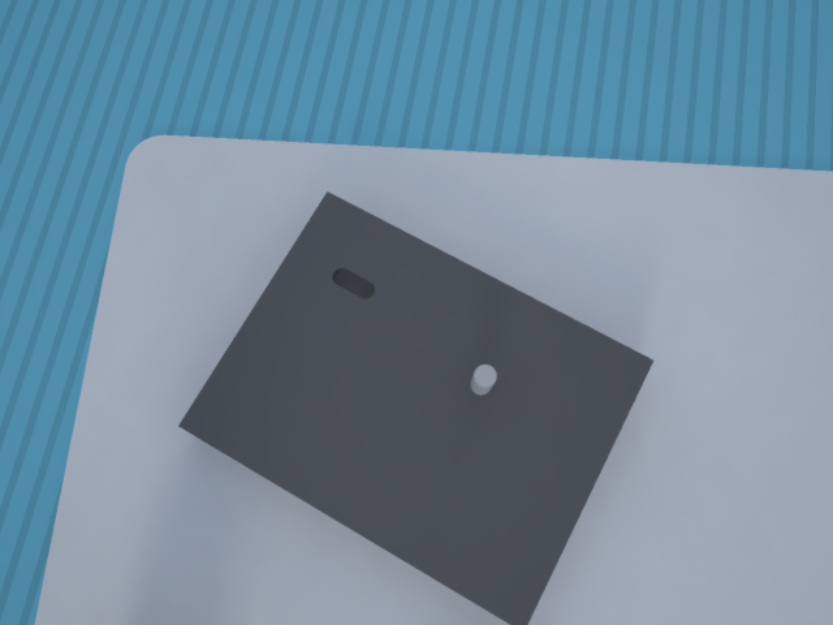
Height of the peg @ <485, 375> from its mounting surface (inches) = 0.9
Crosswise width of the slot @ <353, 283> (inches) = 0.3
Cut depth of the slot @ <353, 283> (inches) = 0.2
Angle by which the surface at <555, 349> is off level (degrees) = 0
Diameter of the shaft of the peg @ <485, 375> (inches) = 0.3
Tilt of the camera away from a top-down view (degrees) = 14
